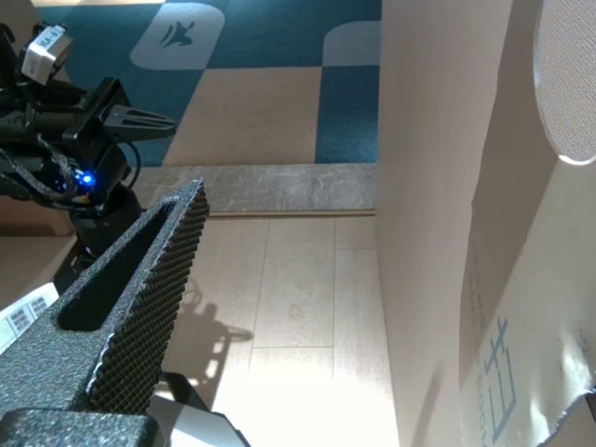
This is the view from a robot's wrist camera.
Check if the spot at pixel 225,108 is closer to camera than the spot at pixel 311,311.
No
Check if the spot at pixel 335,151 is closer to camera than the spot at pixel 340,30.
Yes
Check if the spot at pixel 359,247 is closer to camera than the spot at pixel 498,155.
No
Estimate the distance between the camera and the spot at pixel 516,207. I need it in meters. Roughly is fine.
0.1 m
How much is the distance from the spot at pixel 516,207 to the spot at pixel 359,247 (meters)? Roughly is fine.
1.2 m
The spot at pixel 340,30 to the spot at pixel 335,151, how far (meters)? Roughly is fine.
1.0 m
